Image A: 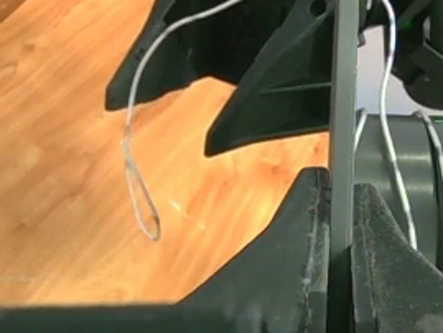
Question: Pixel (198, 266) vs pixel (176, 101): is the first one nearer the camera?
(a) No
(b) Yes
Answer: (b) Yes

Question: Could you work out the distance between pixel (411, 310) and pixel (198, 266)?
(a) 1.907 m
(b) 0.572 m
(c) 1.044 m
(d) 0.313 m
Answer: (b) 0.572 m

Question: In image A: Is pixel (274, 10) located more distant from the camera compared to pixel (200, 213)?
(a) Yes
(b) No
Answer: (b) No

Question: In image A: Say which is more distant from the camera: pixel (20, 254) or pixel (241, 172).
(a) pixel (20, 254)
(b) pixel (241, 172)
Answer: (b) pixel (241, 172)

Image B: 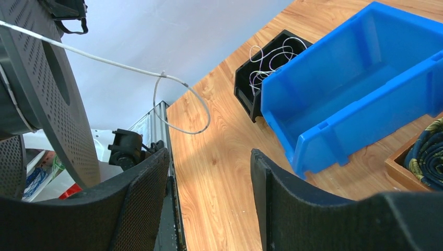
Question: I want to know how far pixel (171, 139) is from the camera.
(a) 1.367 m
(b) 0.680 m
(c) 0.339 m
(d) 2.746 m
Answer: (b) 0.680 m

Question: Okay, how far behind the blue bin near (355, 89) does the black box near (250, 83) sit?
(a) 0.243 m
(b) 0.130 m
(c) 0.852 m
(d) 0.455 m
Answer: (b) 0.130 m

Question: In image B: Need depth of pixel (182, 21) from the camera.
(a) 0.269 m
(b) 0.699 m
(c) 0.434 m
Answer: (b) 0.699 m

